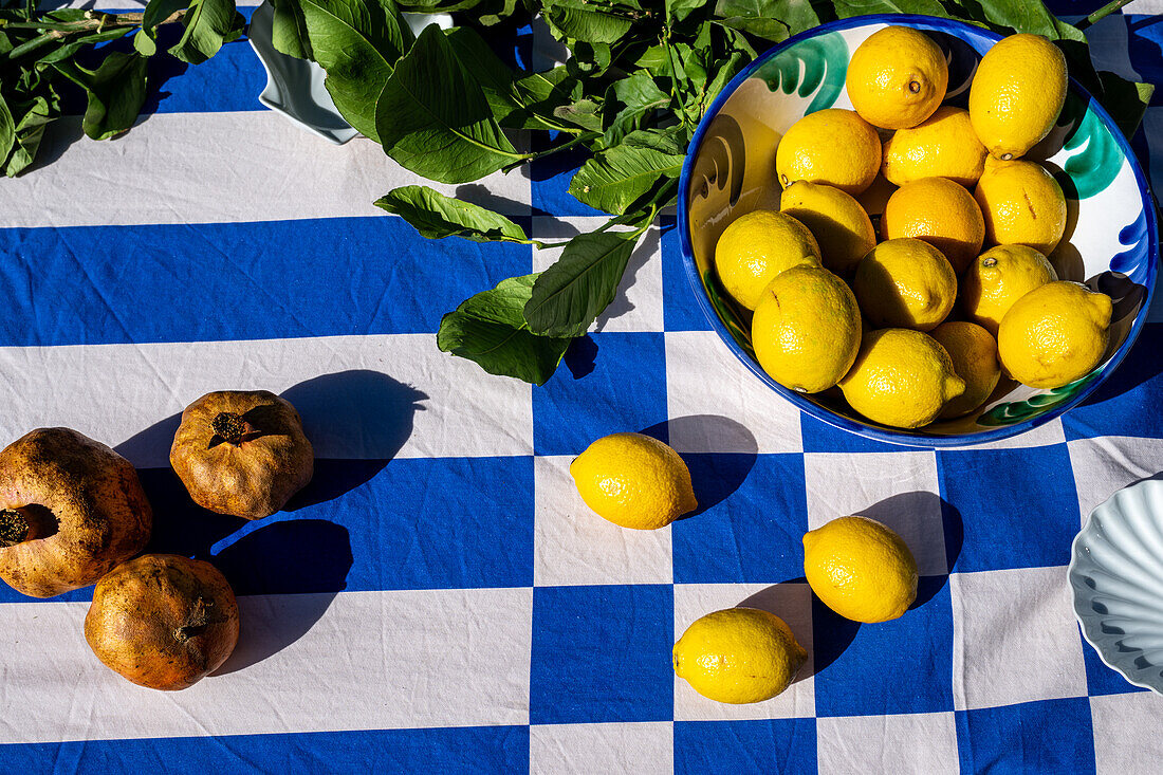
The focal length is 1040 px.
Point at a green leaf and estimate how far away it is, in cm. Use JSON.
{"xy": [441, 115], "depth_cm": 64.7}
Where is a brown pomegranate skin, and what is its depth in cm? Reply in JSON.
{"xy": [163, 621], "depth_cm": 59.4}
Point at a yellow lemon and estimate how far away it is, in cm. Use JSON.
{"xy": [739, 656], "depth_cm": 60.4}
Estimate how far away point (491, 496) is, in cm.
68.4
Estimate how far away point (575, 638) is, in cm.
66.1
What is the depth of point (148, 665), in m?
0.594
